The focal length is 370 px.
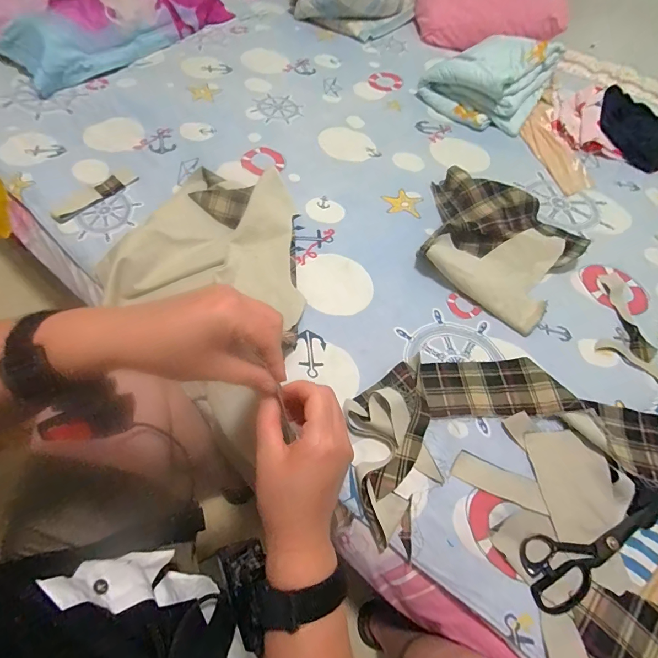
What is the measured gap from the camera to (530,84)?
1098 mm

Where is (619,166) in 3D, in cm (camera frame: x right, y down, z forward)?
(78.3, -44.0, 99.0)

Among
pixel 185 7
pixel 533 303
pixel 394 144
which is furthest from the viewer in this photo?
pixel 185 7

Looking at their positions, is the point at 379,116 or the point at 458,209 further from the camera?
the point at 379,116

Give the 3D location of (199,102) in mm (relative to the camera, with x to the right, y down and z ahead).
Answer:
(-354, -617, 1000)

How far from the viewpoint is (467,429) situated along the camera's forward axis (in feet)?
1.88

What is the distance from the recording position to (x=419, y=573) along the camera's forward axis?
1.640ft

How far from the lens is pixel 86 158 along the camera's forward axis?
851mm

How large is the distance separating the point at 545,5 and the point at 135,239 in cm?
161.4

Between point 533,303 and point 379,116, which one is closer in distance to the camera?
point 533,303

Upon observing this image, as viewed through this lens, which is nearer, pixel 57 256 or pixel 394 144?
pixel 57 256

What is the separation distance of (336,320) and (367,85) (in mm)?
880

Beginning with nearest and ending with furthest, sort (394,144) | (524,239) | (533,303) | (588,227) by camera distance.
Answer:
(533,303), (524,239), (588,227), (394,144)

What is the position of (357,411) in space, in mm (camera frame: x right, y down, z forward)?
(45, 130, 577)

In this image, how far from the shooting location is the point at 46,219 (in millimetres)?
778

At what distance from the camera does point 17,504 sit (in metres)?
0.40

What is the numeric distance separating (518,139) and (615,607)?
104.4cm

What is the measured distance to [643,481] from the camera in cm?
55.7

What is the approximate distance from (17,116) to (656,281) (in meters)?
1.56

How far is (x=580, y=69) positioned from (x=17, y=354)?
175.6 cm

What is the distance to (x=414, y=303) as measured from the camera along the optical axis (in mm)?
704

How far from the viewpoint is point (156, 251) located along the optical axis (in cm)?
67.6

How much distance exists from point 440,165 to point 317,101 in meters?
0.42
